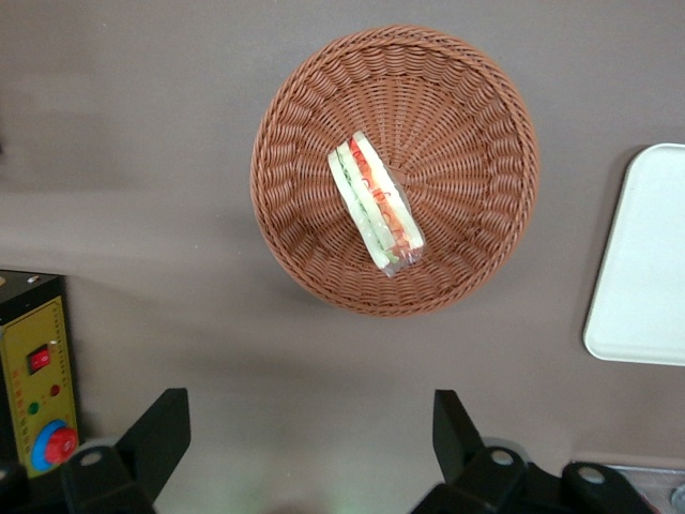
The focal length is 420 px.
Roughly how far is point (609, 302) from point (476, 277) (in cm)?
19.5

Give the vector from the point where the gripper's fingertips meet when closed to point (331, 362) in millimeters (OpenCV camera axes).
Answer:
(-6, 79, 385)

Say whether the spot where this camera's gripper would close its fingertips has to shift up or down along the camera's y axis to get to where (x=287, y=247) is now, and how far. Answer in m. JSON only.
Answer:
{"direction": "up", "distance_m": 0.069}

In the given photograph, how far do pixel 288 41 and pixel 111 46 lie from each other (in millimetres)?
192

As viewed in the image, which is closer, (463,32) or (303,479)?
(463,32)

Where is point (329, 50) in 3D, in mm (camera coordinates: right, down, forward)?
(-15, -201, 392)

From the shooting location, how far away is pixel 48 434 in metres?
0.512

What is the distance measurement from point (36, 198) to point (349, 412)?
0.478m

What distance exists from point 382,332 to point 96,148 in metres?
0.406

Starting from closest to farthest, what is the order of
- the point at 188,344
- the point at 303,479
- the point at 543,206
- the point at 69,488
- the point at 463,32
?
1. the point at 69,488
2. the point at 463,32
3. the point at 543,206
4. the point at 188,344
5. the point at 303,479

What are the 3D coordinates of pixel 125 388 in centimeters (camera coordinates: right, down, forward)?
(-30.4, 17.4, 57.1)

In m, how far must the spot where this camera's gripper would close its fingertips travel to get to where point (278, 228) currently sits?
0.308

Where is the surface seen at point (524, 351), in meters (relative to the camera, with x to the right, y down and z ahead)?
(0.233, 0.115, 0.536)

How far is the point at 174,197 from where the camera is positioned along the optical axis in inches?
19.34

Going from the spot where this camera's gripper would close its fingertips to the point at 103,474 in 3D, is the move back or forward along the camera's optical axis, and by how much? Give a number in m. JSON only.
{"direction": "back", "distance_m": 0.066}

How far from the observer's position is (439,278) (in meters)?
0.474

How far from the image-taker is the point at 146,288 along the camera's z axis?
0.527 metres

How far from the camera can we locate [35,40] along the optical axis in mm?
446

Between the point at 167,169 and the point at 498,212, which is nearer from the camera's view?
the point at 498,212

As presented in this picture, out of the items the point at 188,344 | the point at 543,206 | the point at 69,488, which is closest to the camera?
the point at 69,488

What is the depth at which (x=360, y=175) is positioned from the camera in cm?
41.1

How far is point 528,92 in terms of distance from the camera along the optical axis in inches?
17.56

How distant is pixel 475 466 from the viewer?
0.101 meters

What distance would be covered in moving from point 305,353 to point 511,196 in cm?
31.6

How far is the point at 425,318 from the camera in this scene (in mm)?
527

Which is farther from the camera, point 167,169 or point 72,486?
point 167,169

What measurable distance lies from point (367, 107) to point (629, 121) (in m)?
0.288
